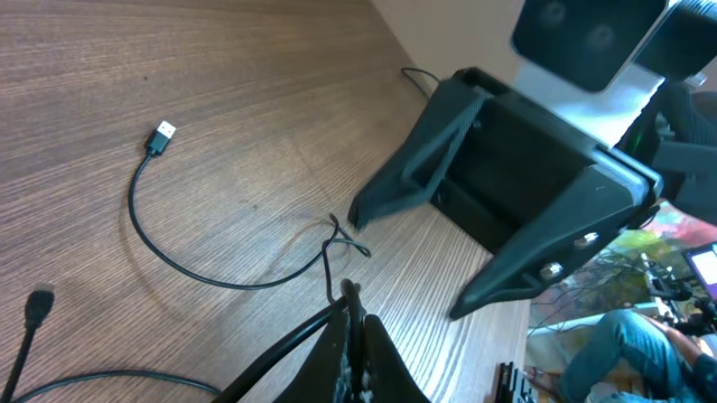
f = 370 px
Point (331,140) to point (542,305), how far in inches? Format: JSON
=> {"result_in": 93.4}
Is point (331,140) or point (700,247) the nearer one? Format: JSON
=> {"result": "point (331,140)"}
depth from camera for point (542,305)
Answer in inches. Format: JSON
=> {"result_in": 92.7}
